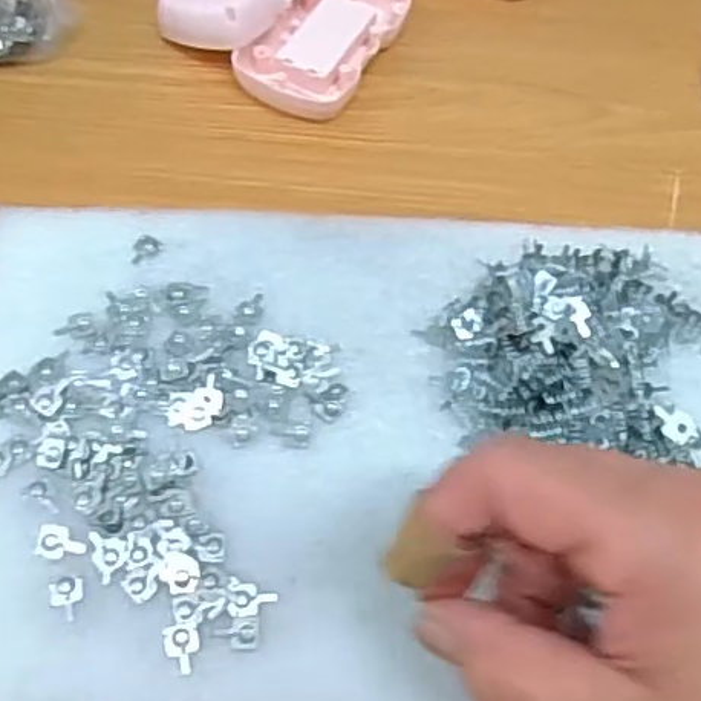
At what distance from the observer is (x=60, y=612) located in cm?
27.0

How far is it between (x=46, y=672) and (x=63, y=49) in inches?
10.87

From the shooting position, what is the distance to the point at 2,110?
0.373 metres

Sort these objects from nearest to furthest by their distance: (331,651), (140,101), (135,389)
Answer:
1. (331,651)
2. (135,389)
3. (140,101)

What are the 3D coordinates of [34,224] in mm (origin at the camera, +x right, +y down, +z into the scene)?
(-123, -49, 341)

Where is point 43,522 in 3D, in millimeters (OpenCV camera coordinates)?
(-98, 55, 281)

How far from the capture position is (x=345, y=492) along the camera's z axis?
11.71 inches

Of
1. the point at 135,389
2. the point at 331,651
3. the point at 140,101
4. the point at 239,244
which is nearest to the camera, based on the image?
the point at 331,651

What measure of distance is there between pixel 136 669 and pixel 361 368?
125mm

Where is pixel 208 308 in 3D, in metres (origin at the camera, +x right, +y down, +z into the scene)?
(-0.052, -0.016, 0.327)

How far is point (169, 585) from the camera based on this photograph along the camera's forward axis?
10.86 inches

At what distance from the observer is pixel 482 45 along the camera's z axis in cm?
42.1

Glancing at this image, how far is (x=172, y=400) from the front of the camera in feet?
1.006

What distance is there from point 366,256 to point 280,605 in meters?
0.139

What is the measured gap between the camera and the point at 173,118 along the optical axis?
1.258ft

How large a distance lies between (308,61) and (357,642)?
246 millimetres

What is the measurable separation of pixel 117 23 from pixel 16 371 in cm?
19.5

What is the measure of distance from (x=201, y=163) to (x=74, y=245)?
6.8 centimetres

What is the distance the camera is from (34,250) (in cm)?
33.4

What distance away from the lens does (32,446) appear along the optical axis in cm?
29.3

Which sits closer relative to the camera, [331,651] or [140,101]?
[331,651]

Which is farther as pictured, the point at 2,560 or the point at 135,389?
the point at 135,389

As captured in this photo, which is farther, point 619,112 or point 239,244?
point 619,112
